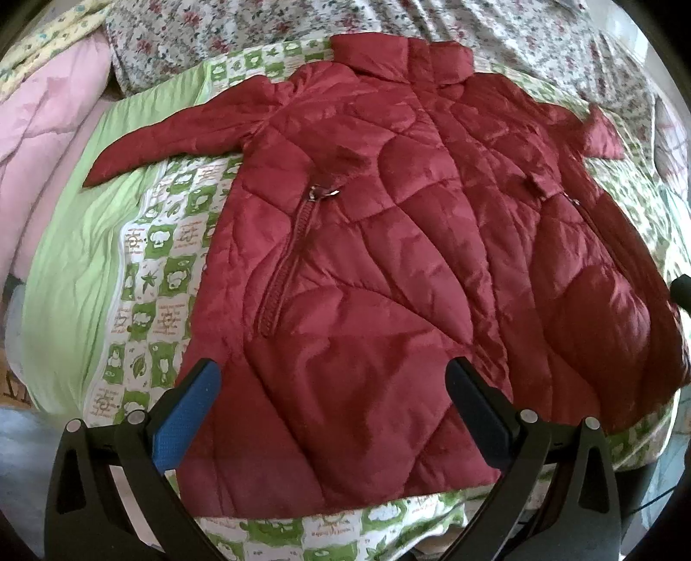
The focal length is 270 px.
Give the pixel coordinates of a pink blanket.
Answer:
[47,121]

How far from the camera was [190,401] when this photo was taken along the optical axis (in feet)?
0.256

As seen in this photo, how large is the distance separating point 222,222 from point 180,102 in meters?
0.446

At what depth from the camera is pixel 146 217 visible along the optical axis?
0.908 feet

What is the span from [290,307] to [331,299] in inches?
1.19

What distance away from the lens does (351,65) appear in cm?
33.4

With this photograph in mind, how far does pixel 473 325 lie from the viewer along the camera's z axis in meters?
0.185

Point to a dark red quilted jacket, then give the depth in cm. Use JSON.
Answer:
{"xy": [389, 241], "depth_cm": 20.7}

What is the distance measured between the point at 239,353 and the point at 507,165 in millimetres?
329

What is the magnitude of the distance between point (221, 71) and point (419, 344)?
1.988ft

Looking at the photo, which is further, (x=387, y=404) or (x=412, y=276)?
(x=412, y=276)

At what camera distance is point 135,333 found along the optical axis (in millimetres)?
220

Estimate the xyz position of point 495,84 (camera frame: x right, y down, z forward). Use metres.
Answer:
(0.287, -0.351, 0.306)

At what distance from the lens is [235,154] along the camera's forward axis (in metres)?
0.313

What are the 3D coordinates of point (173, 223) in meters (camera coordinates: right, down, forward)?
(-0.188, -0.070, 0.268)

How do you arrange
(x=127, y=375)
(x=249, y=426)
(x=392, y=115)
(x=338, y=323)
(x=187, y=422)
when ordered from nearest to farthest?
(x=187, y=422) < (x=249, y=426) < (x=338, y=323) < (x=127, y=375) < (x=392, y=115)

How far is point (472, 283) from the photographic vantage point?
19.5 centimetres

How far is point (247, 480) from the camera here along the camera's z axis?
11.4cm

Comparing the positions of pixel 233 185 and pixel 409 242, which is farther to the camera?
pixel 233 185
